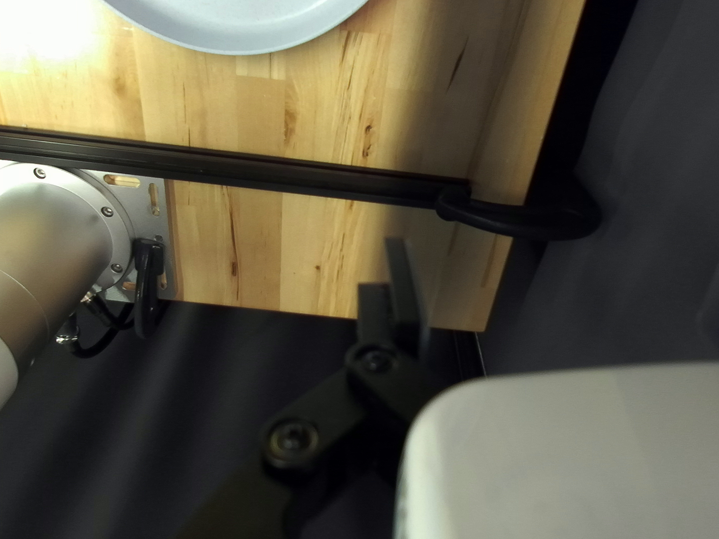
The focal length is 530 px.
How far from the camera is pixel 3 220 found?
353 millimetres

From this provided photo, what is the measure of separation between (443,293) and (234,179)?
0.675 feet

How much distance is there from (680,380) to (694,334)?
0.328 m

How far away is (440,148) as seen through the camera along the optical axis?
0.398m

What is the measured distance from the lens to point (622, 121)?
0.448 metres

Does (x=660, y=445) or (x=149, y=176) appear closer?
(x=660, y=445)

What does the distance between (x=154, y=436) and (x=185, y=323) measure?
15.5 centimetres

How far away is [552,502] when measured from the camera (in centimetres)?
6.3

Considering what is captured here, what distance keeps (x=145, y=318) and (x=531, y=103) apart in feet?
1.180

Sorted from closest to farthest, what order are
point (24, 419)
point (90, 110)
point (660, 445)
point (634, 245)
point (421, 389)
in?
1. point (660, 445)
2. point (421, 389)
3. point (90, 110)
4. point (634, 245)
5. point (24, 419)

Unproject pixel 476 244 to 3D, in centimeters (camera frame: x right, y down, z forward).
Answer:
(9.7, -2.1, 44.4)

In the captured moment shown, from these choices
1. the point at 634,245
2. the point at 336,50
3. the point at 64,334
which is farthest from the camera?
the point at 64,334

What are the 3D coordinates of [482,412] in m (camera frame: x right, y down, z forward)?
(0.017, 0.020, 0.074)

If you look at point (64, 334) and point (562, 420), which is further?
point (64, 334)

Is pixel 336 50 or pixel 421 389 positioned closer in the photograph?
pixel 421 389

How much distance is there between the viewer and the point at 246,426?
57.6 centimetres

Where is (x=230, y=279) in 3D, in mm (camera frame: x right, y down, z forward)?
(-116, 9, 473)

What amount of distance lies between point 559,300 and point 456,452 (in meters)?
0.498

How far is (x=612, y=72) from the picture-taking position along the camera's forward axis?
469mm

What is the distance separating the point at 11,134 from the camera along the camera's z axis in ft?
1.293

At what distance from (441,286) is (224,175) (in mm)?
207

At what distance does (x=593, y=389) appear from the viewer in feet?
0.251

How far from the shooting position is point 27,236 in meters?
0.352
